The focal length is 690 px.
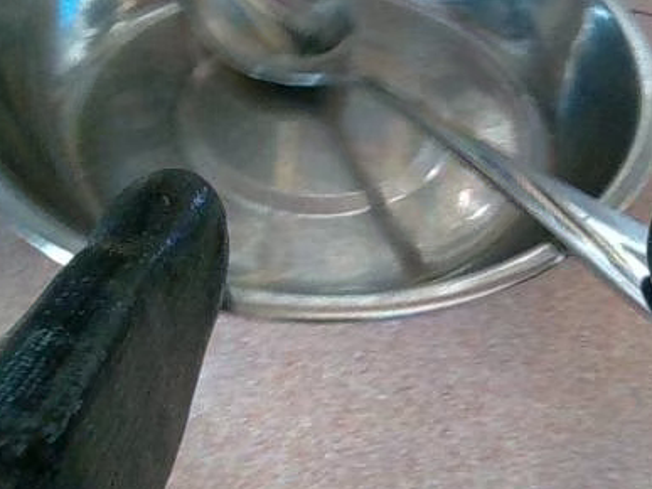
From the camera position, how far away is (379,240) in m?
0.166

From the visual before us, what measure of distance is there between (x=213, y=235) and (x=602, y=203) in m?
0.093

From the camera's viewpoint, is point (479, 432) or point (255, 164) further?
point (255, 164)

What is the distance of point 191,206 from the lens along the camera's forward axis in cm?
9.3

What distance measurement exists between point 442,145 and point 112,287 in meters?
0.121

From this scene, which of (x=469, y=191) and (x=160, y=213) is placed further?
(x=469, y=191)

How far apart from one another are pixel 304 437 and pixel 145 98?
103 millimetres

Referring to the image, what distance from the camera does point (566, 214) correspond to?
0.439 feet

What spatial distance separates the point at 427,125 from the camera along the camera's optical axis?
0.178 m

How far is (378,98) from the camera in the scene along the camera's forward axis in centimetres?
19.0

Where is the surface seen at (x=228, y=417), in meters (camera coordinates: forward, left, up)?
(0.135, 0.018, -0.033)

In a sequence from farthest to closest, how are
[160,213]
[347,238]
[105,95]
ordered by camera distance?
[105,95] > [347,238] > [160,213]

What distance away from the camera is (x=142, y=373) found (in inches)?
2.88

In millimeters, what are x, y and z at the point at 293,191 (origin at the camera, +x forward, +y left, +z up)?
(174, 8, 14)

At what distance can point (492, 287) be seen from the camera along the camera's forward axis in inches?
5.30

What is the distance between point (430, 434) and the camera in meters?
0.132

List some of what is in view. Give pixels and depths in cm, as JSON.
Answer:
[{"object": "metal spoon", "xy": [258, 19], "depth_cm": 18.8}]

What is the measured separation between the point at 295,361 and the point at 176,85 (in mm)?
91
